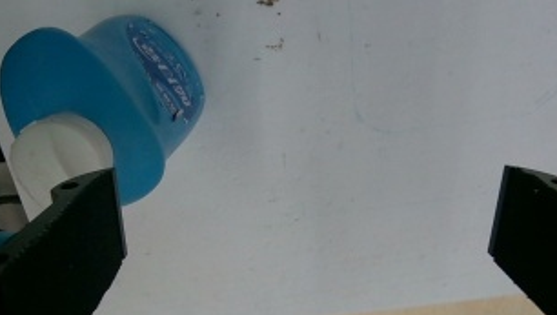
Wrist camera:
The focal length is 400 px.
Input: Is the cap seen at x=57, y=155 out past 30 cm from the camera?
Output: no
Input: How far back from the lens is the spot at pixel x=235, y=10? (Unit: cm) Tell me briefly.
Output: 29.9 cm or so.
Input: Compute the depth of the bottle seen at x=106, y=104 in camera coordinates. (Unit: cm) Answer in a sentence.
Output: The bottle seen at x=106, y=104 sits about 15.4 cm away.
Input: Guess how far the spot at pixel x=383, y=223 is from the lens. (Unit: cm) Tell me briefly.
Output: 37.7 cm, roughly.
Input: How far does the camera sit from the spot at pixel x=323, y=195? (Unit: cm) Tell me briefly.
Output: Around 36.1 cm.
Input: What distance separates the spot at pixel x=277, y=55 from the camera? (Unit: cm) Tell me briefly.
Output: 31.4 cm.
